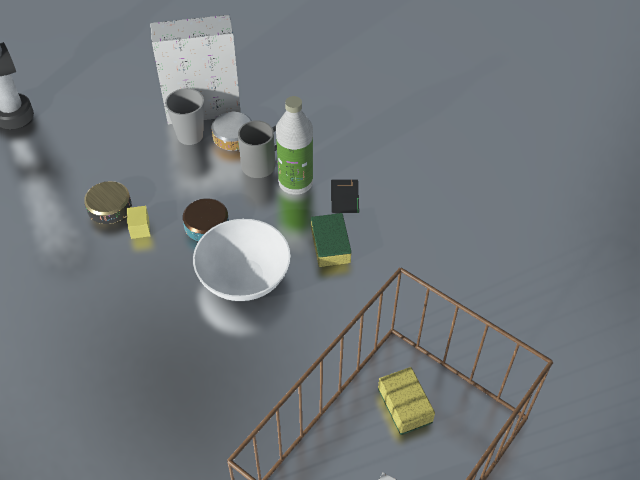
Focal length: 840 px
What's the actual width across the mug at (257, 155)?
A: 0.07 m
B: 0.13 m
A

Actual length of the mug at (257, 155), please.
A: 0.05 m
B: 0.03 m
C: 0.11 m
D: 0.08 m
C

Need depth of the block at (138, 222) from the camera.
A: 1.56 m
B: 2.41 m
C: 3.72 m
A

Give the 3D distance separating the block at (138, 222) and the box at (198, 61).
A: 0.99 m
B: 0.49 m
C: 0.34 m
D: 0.69 m
C

